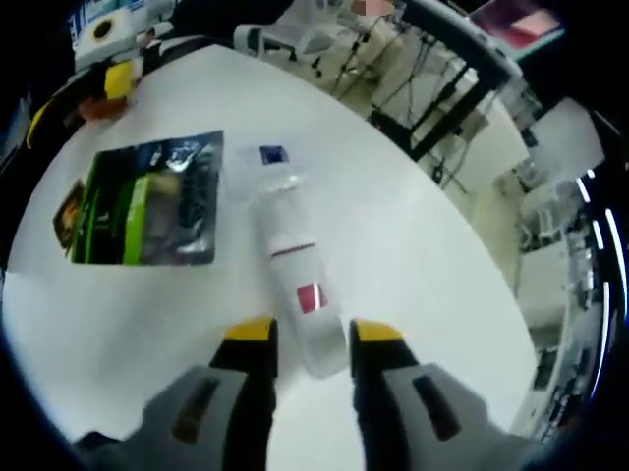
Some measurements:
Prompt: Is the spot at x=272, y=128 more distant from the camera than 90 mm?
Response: Yes.

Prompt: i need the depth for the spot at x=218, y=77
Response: 189 mm.

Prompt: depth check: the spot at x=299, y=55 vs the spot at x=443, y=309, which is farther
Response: The spot at x=299, y=55.

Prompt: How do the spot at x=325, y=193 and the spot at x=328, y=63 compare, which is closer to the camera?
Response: The spot at x=325, y=193.

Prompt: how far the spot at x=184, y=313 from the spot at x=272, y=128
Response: 177 mm.

